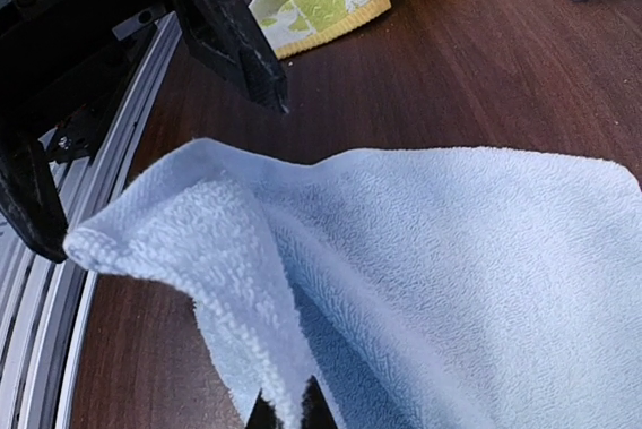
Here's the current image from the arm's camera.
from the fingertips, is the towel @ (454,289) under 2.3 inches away nope
